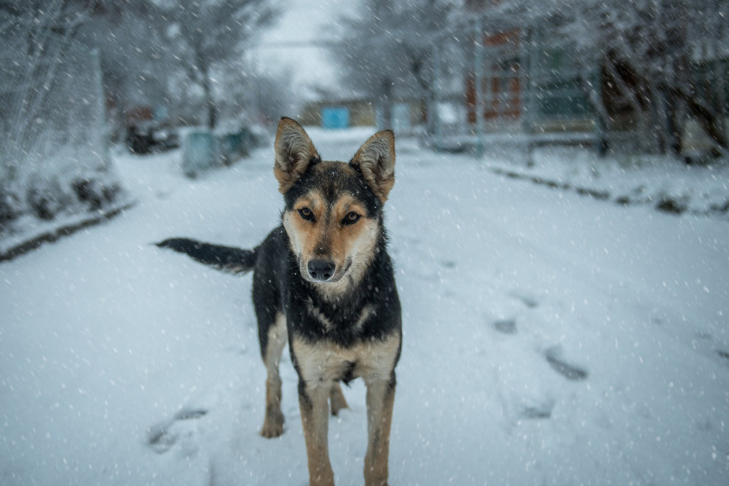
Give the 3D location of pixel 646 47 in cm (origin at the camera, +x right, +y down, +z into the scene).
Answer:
(493, -342, 860)

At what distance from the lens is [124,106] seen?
21976 mm

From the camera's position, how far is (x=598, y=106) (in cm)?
1202

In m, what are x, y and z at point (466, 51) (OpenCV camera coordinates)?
(4.71, -9.00, 22.39)

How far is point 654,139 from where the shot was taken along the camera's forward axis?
1077 cm

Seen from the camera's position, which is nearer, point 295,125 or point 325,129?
point 295,125

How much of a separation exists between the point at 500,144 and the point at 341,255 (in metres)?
16.1

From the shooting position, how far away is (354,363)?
211 cm

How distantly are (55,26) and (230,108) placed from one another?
20703 millimetres

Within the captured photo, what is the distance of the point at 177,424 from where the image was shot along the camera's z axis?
8.66 feet

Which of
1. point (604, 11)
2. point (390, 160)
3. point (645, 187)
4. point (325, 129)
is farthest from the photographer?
point (325, 129)

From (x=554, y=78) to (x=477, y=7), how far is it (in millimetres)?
7581

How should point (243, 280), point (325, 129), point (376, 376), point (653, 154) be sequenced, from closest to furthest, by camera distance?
point (376, 376), point (243, 280), point (653, 154), point (325, 129)

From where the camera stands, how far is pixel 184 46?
853 inches

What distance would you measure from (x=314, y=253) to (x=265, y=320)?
84cm

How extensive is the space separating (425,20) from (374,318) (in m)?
26.2

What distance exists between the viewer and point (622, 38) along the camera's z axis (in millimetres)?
8729

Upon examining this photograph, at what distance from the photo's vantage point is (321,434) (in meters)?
2.10

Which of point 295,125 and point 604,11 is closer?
point 295,125

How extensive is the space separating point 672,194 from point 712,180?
3.30ft

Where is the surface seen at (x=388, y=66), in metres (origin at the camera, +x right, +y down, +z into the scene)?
(1.52, -11.67, 31.07)

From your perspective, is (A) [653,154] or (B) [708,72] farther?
(A) [653,154]

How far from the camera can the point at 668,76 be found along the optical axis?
866cm
